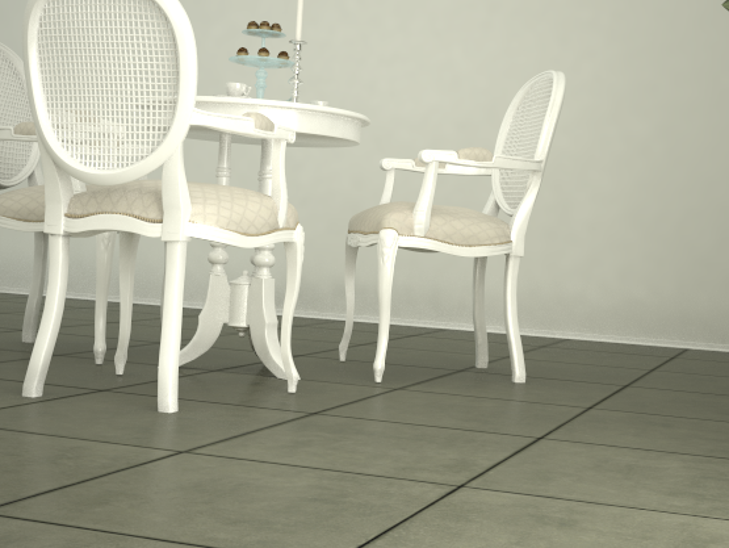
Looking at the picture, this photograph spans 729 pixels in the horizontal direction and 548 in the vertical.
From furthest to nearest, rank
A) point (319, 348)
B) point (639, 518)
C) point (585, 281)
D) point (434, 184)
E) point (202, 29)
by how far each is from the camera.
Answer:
point (202, 29), point (585, 281), point (319, 348), point (434, 184), point (639, 518)

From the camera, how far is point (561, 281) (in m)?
5.70

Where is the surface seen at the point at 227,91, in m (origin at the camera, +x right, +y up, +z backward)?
(-0.41, 0.55, -3.49)

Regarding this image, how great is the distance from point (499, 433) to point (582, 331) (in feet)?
9.80

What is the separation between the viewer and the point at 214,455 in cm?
236

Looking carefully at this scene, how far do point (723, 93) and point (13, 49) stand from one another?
4.09 metres

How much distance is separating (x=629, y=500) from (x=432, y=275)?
3.89 m

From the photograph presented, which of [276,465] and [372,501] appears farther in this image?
[276,465]

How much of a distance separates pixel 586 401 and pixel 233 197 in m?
1.20

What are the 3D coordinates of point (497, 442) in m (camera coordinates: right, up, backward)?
(0.30, -0.38, -2.64)

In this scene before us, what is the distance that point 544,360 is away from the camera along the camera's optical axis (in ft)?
14.9

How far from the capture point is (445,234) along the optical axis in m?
3.64

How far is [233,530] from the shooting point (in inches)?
70.3

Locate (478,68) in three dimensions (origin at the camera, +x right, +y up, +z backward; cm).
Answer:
(58, 105, -586)

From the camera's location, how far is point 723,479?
233 cm

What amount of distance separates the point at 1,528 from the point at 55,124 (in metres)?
1.45

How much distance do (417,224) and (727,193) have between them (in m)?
2.37

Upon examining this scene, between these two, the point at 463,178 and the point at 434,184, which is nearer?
the point at 434,184

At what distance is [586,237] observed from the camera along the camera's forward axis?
565 cm

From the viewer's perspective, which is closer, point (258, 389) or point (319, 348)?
point (258, 389)

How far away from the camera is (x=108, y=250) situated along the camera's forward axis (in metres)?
3.73

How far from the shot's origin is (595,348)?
5182mm

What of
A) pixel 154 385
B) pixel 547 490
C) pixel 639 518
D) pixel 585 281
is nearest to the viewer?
pixel 639 518
